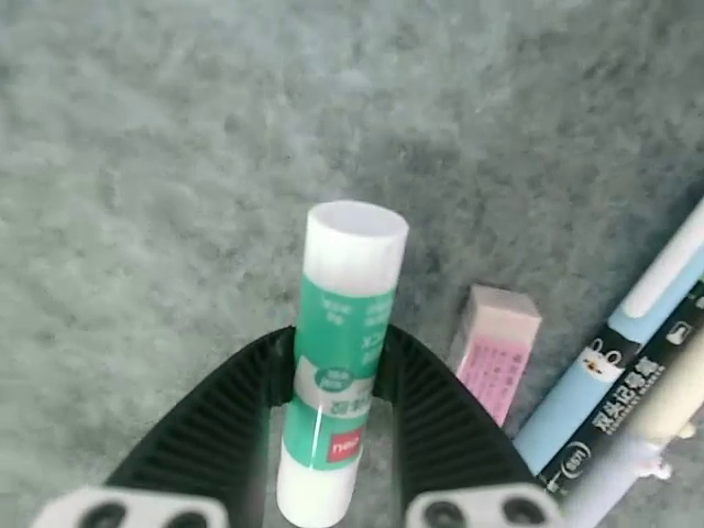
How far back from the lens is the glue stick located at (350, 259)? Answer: 4.0 inches
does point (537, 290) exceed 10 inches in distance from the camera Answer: no
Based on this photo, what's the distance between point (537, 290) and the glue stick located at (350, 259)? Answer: 2.5 inches
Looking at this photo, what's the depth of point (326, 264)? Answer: 4.1 inches
